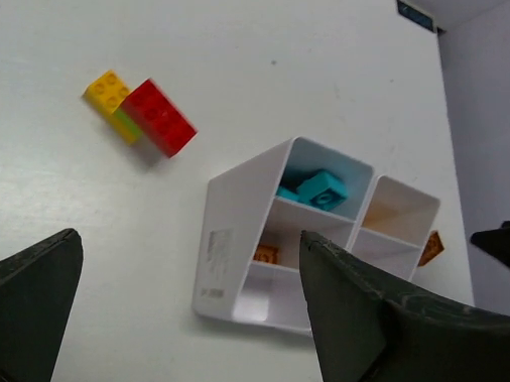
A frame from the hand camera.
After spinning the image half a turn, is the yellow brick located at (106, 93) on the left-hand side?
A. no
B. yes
A. no
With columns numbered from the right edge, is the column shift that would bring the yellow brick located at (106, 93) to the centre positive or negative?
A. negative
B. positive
A. negative
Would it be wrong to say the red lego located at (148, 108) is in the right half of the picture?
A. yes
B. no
A. yes
